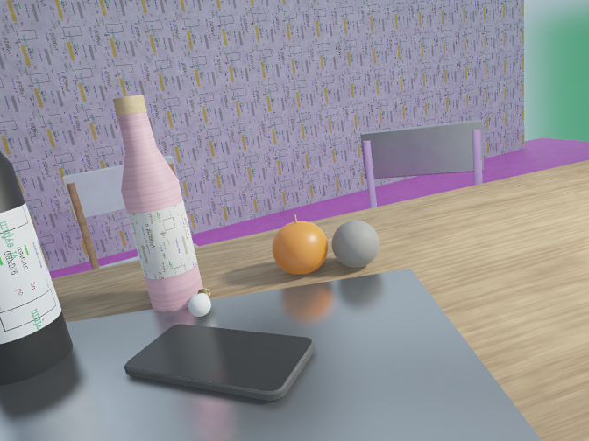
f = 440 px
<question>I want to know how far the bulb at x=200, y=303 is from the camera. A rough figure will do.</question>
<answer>I'd estimate 18in.</answer>
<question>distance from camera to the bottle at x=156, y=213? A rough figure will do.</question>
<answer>Approximately 18in.</answer>
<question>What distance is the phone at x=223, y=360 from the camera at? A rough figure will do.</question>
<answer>14in from the camera.</answer>
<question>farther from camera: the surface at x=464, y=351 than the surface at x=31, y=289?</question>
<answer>No.</answer>
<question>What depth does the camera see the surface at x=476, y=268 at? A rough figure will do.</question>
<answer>Approximately 19in.</answer>
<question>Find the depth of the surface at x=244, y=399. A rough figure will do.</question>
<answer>13in or so.</answer>
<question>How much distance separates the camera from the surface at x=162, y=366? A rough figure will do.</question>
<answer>Approximately 15in.</answer>
